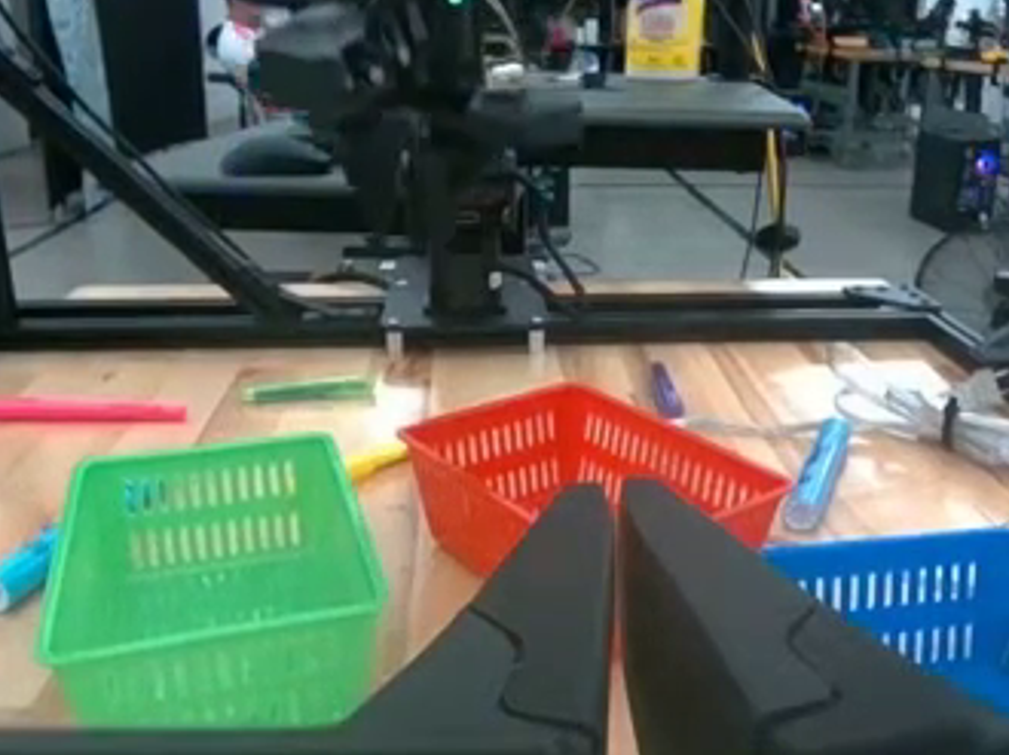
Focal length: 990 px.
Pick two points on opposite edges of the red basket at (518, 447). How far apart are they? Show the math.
Actual span ≈ 14.8 cm
Opposite edges: (419, 491), (742, 458)
Span in pixels = √((742 - 419)² + (491 - 458)²) = 325 px
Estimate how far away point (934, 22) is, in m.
4.880
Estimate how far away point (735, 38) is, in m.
1.455
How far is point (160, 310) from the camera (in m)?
0.793
